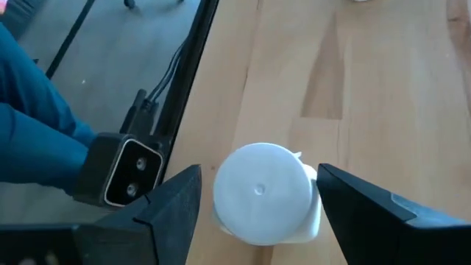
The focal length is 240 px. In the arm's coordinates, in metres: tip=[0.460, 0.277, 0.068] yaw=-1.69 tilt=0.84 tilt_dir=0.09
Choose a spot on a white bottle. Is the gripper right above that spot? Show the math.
White bottle: pixel (266, 194)
Spot straight below the gripper: (263, 172)
Error right in the image ≈ 0.002 m
Error up in the image ≈ -0.012 m
Image right, in the arm's axes = (cos(yaw), sin(yaw)) = (cos(-1.69), sin(-1.69)) = (-0.119, -0.993)
Image up, in the arm's axes = (-sin(yaw), cos(yaw)) = (0.993, -0.119)
Move = error right · image right + error up · image up = 0.002 · (-0.119, -0.993) + (-0.012) · (0.993, -0.119) = (-0.012, -0.001) m
Goal = tip + move = (0.460, 0.277) + (-0.012, -0.001) = (0.448, 0.276) m
Distance to move = √((-0.012)² + (-0.001)²) = 0.012 m
Lined up (within 0.02 m)? 0.012 < 0.02, so yes
